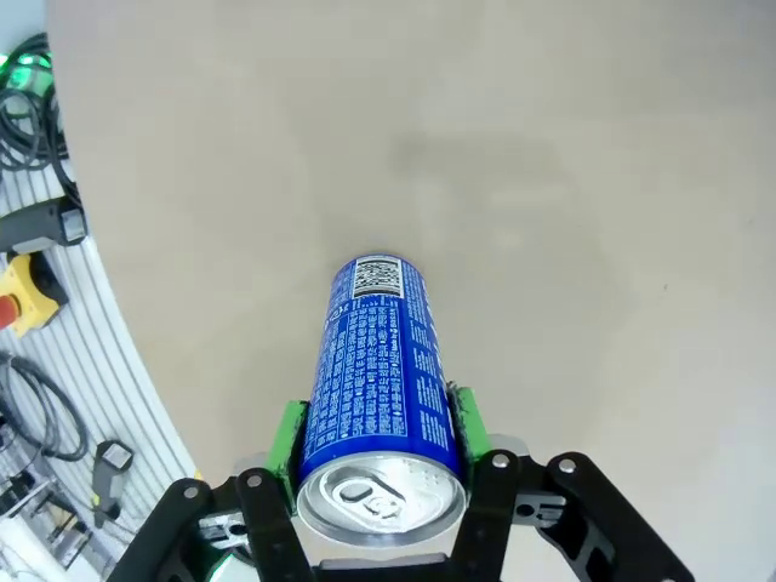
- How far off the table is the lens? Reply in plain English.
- The camera is 22.2 cm above the table.
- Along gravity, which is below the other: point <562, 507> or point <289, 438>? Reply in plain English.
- Of point <562, 507> and point <289, 438>, point <289, 438> is lower.
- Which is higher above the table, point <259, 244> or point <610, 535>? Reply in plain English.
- Of point <259, 244> and point <610, 535>, point <610, 535> is higher.
